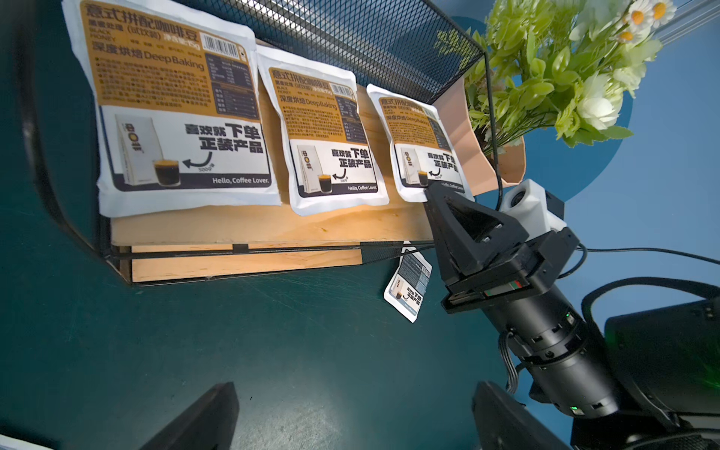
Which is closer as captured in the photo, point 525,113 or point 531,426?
point 531,426

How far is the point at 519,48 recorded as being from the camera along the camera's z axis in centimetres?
29.8

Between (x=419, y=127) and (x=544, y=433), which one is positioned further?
(x=419, y=127)

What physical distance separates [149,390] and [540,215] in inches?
15.79

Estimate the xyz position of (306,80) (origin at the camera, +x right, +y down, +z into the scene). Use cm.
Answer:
(-4.0, -11.9, 20.1)

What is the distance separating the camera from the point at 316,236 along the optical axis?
0.196 meters

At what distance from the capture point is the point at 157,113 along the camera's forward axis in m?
0.136

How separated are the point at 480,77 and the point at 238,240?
1.181 ft

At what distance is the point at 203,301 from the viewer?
0.283 meters

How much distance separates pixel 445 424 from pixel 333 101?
54.6 centimetres

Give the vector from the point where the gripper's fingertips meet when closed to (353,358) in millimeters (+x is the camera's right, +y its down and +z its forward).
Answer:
(-4, 121, 288)

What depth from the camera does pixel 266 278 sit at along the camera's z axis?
32.6 centimetres

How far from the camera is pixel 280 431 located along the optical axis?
0.309 metres

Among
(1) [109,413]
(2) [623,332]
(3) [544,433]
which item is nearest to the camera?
(3) [544,433]

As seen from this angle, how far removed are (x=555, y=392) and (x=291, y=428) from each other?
11.37 inches

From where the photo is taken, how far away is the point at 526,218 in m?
0.235

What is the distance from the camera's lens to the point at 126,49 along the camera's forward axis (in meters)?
0.134

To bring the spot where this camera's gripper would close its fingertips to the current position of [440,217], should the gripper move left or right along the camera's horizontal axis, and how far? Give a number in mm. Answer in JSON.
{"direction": "right", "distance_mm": 69}

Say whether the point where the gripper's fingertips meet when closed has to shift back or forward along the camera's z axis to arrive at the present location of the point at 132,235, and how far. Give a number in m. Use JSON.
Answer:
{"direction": "forward", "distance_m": 0.036}

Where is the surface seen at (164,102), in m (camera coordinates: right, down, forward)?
(-0.105, -0.070, 0.138)

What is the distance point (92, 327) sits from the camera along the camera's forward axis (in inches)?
9.06

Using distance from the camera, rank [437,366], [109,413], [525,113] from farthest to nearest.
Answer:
[437,366]
[525,113]
[109,413]

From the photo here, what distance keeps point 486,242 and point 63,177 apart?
14.98 inches

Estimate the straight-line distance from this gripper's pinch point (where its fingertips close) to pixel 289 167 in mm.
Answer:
135

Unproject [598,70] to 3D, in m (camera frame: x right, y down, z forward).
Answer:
(0.261, -0.169, 0.271)

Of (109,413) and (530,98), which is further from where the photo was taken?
(530,98)

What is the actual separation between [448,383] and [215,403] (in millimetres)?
527
